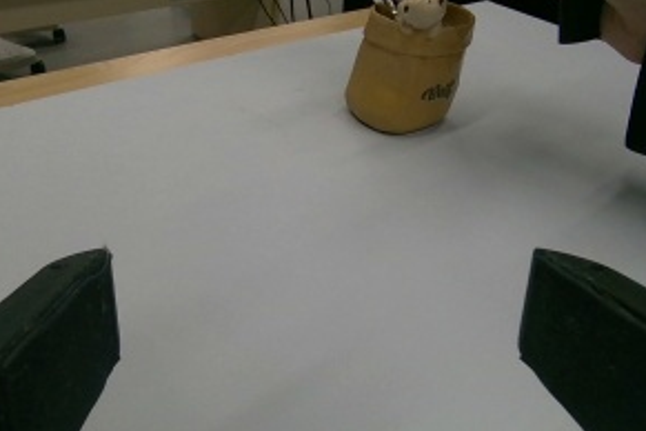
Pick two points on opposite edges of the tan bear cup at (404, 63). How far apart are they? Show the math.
Actual size ≈ 7.4 cm
Edge pixels: (358, 51), (457, 78)
Size in pixels = √((457 - 358)² + (78 - 51)²) = 103 px
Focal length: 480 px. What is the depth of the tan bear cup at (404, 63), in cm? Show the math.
Distance = focal length × actual size / size in pixels = 480 × 7.4 / 103 = 34.5 cm
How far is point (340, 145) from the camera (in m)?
0.35
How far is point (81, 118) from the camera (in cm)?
36.6
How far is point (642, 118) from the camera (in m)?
0.28
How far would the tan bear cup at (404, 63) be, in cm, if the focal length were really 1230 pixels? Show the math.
Distance = focal length × actual size / size in pixels = 1230 × 7.4 / 103 = 88.4 cm
